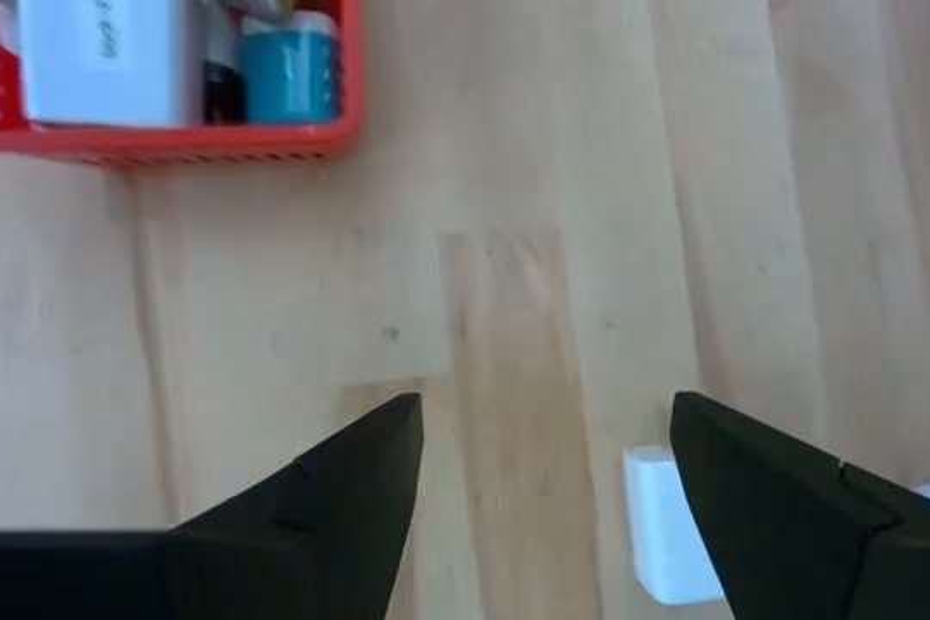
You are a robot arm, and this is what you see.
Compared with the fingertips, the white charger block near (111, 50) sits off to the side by 10.2 centimetres left.
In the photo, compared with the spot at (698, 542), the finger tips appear higher.
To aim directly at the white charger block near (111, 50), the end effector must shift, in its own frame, up.
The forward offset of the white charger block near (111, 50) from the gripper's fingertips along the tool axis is 4.6 centimetres.
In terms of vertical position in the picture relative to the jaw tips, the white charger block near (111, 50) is further up.
